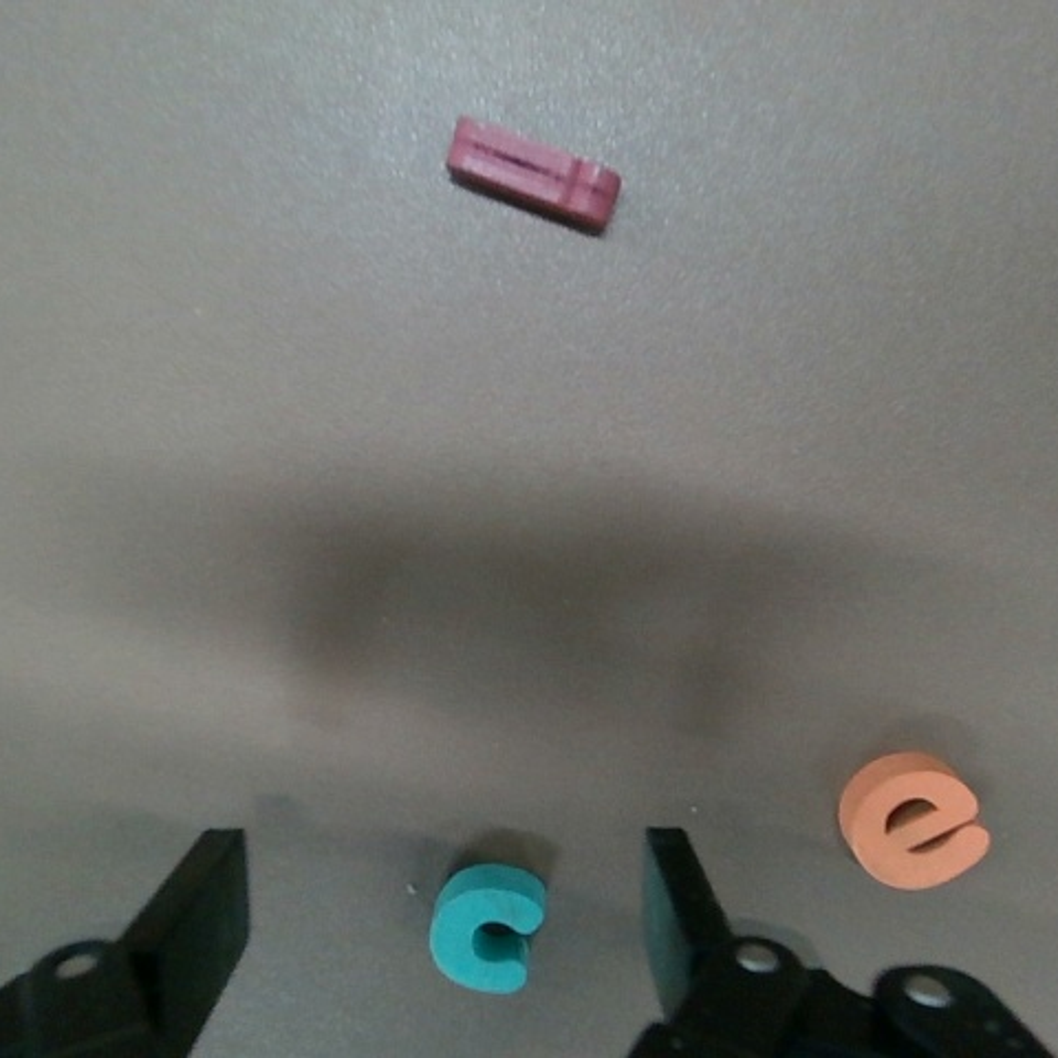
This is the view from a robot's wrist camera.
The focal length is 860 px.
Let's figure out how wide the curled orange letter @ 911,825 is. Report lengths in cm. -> roughly 2.4 cm
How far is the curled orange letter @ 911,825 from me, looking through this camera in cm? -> roughly 16.2 cm
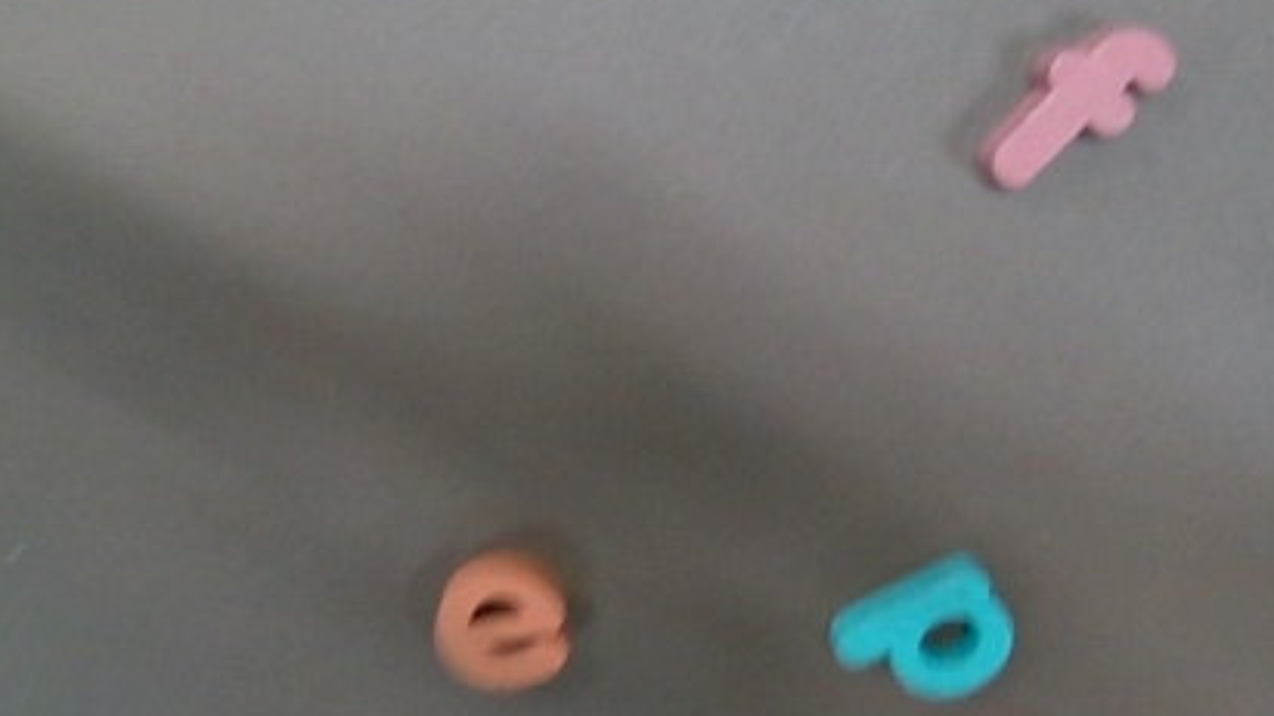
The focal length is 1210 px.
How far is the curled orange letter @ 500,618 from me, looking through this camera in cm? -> roughly 23.4 cm
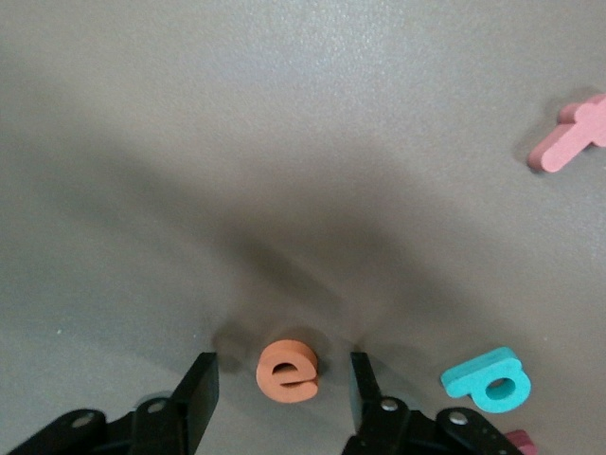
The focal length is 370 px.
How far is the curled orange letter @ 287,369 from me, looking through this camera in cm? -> roughly 15.0 cm
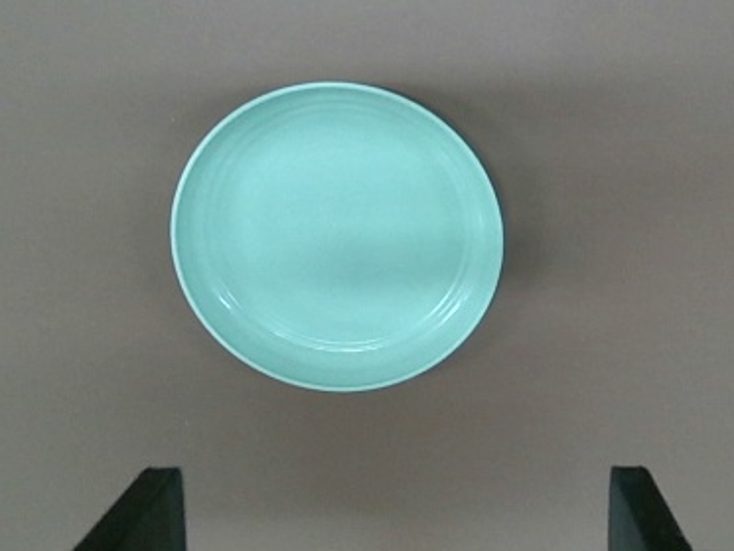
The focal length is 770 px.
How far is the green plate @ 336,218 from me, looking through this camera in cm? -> roughly 47.4 cm
